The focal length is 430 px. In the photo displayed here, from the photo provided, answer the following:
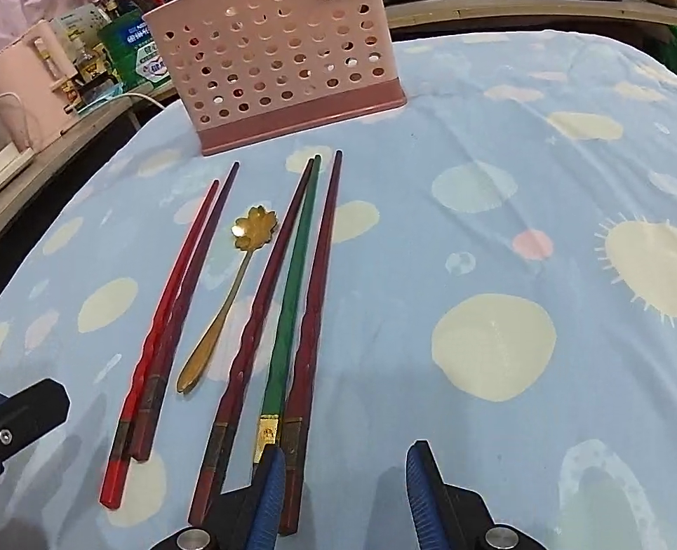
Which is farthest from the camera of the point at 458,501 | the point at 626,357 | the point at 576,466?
the point at 626,357

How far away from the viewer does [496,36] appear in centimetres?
49.2

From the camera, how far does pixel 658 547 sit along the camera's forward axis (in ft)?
0.26

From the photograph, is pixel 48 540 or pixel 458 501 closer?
pixel 458 501

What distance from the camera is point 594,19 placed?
1.817 feet

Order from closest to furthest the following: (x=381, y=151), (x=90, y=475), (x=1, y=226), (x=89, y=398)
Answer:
1. (x=90, y=475)
2. (x=89, y=398)
3. (x=381, y=151)
4. (x=1, y=226)

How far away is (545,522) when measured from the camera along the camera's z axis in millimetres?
98

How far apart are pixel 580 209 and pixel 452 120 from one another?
0.13 meters

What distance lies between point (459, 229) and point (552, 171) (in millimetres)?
73

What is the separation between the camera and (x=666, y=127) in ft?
0.77

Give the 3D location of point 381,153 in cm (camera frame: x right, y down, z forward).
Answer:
(2.8, -7.9, 27.5)

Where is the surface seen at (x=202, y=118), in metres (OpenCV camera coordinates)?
(-0.118, -0.141, 0.354)

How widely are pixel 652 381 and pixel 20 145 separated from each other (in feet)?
3.11

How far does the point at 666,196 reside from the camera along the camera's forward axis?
182 millimetres

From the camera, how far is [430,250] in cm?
19.5

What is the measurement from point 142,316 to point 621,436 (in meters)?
0.23

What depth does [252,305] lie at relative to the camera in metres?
0.20

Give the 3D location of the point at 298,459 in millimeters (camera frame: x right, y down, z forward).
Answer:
(-13, 60, 133)

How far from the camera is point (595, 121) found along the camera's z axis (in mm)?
253

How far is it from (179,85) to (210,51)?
0.04 metres

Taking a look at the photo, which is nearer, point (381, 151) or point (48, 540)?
point (48, 540)

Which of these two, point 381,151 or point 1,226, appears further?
point 1,226
